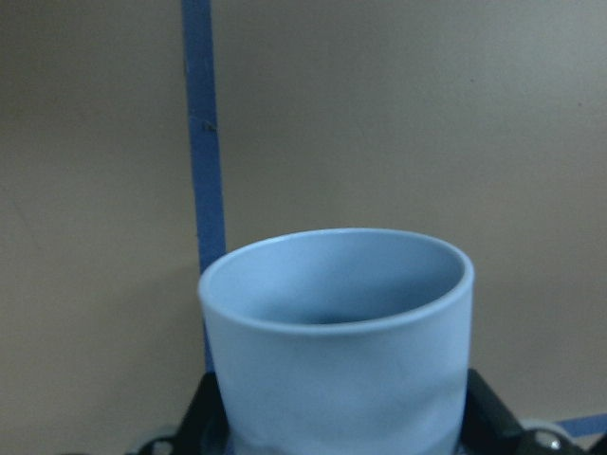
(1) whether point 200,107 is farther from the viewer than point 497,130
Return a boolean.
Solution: False
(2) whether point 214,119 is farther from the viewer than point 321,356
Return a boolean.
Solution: True
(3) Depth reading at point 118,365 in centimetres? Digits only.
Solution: 16.7
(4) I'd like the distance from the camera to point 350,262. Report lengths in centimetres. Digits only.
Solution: 16.8
